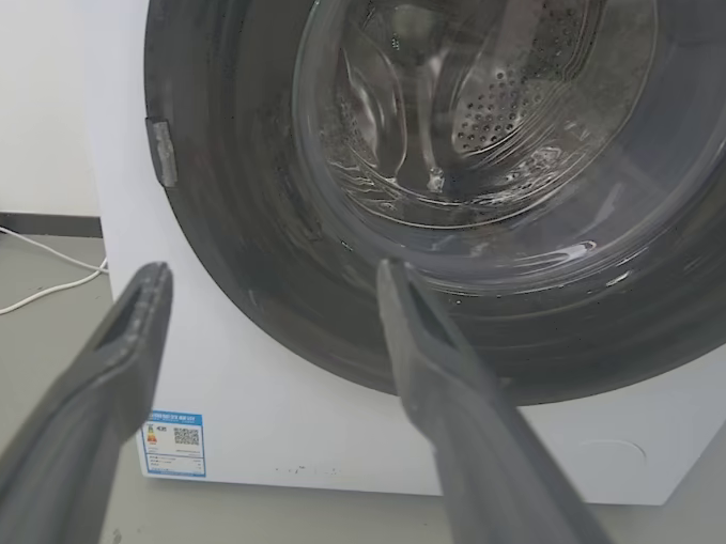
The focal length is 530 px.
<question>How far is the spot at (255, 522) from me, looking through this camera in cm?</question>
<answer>61.5 centimetres.</answer>
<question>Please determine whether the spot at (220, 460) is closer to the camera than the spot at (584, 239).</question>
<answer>No.</answer>
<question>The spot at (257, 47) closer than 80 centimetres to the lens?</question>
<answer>Yes.</answer>
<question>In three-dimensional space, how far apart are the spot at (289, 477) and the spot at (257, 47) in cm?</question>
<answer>47.9 centimetres.</answer>
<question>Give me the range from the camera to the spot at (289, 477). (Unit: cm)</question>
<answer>61.4 centimetres.</answer>
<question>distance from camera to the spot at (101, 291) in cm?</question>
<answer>95.0 centimetres.</answer>
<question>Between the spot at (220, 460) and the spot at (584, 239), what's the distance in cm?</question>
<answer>43.7 centimetres.</answer>
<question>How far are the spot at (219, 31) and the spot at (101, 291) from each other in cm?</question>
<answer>78.0 centimetres.</answer>
